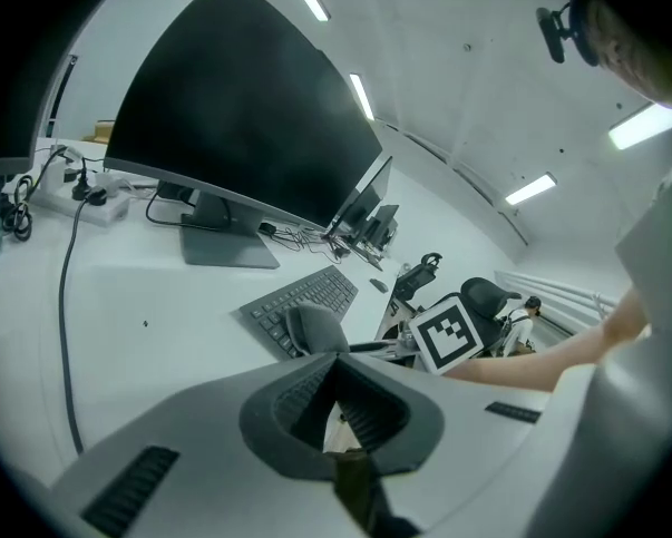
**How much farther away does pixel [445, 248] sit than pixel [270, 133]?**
306.7 centimetres

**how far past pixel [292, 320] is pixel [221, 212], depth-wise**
9.3 centimetres

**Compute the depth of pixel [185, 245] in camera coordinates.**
24.9 centimetres

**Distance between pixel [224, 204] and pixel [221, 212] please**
2.4 centimetres

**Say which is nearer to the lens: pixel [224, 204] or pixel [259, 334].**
pixel [259, 334]

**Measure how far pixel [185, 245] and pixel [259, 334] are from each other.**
22.0 centimetres

